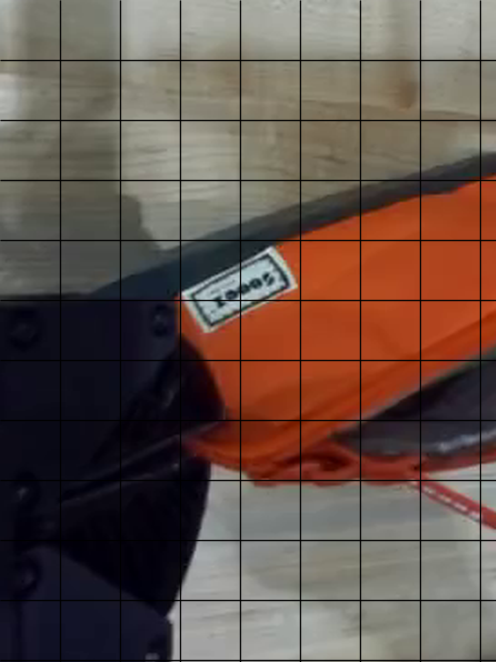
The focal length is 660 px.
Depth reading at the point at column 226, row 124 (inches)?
10.2 inches
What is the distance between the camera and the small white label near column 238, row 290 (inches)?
8.4 inches
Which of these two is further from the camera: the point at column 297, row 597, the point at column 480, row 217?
The point at column 297, row 597
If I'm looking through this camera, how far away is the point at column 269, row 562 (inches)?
13.3 inches
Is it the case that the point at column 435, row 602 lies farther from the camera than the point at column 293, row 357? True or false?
True
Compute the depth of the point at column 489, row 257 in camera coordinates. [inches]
8.0 inches
